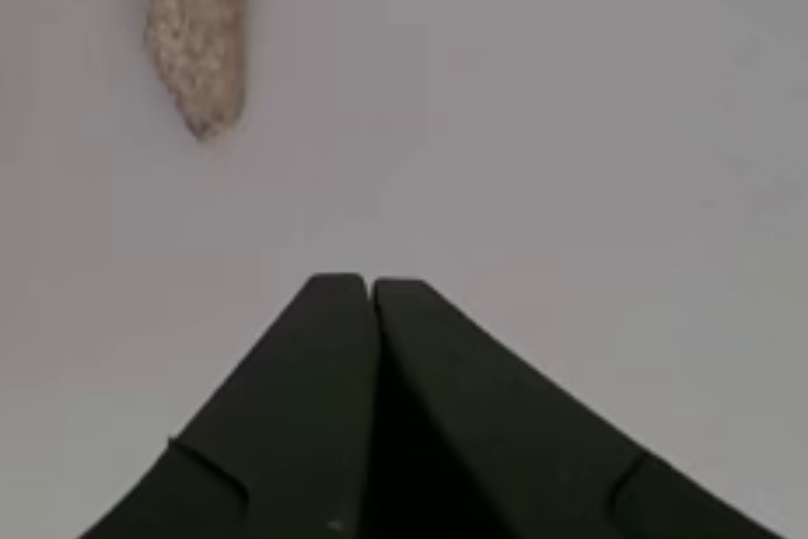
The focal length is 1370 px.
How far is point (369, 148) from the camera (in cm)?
46.2
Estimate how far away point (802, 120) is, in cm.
46.1
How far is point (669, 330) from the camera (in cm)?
44.6
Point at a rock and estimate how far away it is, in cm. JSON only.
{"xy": [197, 26], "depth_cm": 44.7}
